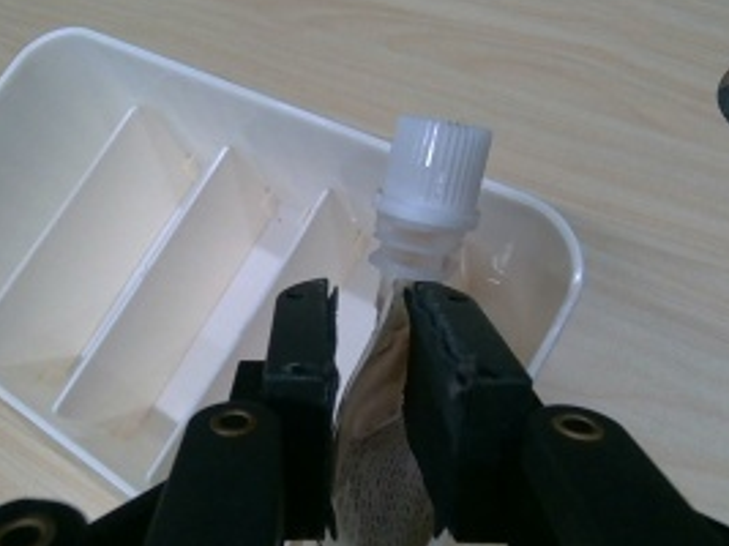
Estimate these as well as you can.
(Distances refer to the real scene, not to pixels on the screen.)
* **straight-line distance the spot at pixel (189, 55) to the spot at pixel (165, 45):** 21 millimeters.
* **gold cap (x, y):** No gold cap in this image.
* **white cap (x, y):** (438, 162)
